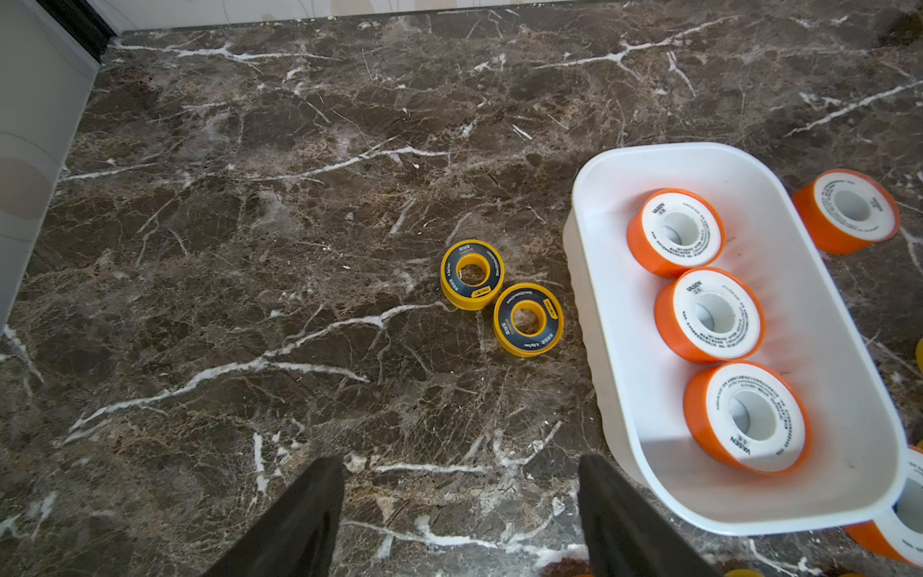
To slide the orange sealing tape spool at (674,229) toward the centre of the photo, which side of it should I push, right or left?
Right.
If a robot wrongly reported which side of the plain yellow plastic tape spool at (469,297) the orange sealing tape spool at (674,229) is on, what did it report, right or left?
Left.
